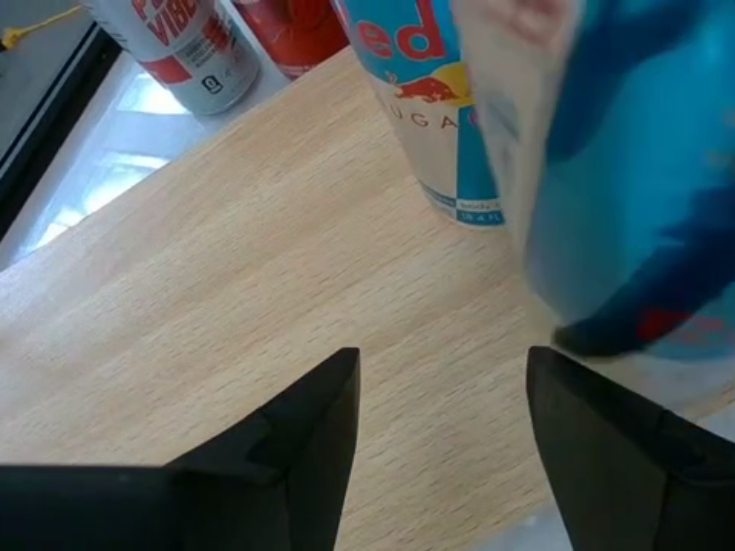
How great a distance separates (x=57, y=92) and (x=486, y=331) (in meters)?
0.358

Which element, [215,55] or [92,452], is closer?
[92,452]

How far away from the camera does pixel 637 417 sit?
7.0cm

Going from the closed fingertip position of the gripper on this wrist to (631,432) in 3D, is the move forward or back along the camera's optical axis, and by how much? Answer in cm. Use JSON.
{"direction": "back", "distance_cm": 4.3}

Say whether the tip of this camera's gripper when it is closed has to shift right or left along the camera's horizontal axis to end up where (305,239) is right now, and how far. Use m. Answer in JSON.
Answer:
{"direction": "left", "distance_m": 0.038}

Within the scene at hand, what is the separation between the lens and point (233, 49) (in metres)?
0.280

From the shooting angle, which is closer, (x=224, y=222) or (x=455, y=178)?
(x=455, y=178)

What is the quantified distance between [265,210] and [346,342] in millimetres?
67

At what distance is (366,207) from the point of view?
0.174 meters

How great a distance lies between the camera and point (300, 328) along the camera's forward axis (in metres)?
0.163

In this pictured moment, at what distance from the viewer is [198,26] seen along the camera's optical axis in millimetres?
260

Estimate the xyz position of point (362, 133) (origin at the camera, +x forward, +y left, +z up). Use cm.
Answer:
(19.0, 0.2, 5.4)

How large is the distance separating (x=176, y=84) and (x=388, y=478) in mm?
243

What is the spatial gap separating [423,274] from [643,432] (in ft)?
0.310

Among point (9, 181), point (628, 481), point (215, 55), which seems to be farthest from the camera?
point (9, 181)

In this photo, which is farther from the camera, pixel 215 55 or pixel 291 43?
pixel 215 55

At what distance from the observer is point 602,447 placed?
7.1cm

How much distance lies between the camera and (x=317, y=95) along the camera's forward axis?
0.685 ft

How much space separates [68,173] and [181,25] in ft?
0.475

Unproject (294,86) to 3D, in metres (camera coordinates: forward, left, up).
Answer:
(0.217, 0.031, 0.082)

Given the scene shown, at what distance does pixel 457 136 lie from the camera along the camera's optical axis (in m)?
0.119

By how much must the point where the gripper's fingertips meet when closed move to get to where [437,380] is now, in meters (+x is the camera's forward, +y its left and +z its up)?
(0.030, -0.003, -0.009)

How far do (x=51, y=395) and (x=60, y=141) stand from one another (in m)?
0.234

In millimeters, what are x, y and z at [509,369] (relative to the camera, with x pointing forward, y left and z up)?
(132, -38, -25)

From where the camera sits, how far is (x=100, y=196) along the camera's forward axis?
0.312 meters

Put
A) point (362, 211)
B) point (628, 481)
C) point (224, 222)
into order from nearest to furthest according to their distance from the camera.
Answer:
point (628, 481)
point (362, 211)
point (224, 222)

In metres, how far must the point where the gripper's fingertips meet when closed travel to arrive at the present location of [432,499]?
0.041
